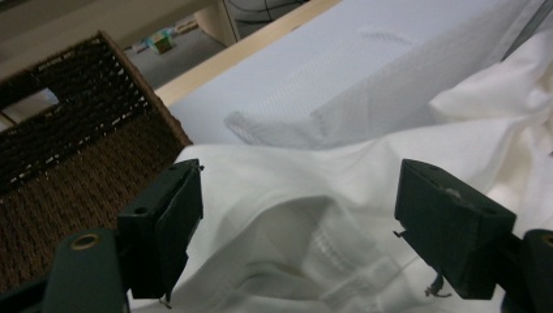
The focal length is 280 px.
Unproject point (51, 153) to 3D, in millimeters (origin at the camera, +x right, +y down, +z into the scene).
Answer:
(-300, -3, 375)

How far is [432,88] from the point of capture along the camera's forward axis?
32.1cm

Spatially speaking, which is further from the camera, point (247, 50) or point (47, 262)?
point (247, 50)

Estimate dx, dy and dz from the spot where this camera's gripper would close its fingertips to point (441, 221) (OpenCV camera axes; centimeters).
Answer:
(3.2, 1.0, -4.0)

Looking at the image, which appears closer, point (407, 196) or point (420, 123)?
point (407, 196)

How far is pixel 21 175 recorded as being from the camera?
0.366 m

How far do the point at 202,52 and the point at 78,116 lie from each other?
141.4cm

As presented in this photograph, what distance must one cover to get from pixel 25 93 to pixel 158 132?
162 mm

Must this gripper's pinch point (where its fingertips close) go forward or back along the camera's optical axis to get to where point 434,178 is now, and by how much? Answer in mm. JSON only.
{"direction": "back", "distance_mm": 33}

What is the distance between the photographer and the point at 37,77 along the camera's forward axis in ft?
1.125

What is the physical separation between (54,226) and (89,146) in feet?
0.396

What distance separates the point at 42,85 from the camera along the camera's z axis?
0.348 m

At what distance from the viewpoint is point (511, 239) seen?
62mm

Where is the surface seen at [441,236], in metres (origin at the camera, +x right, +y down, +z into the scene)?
(0.043, 0.021, 0.072)

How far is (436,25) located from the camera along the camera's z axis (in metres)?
0.396

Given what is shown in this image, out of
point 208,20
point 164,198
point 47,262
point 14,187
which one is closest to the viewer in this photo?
point 164,198

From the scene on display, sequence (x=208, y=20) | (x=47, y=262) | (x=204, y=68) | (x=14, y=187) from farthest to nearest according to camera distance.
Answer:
1. (x=208, y=20)
2. (x=204, y=68)
3. (x=14, y=187)
4. (x=47, y=262)

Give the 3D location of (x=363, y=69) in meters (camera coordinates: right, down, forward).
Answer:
(0.115, -0.113, 0.368)

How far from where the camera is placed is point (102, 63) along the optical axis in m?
0.368

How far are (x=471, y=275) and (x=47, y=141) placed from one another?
463mm

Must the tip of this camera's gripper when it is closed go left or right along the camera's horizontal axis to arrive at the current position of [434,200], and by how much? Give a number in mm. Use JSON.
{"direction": "right", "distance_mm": 32}

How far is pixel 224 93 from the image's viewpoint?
401 millimetres

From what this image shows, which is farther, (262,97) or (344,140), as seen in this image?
(262,97)

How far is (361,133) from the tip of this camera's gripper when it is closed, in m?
0.207

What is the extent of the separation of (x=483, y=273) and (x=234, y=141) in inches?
11.54

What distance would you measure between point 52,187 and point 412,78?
0.462m

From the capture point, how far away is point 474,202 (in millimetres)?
67
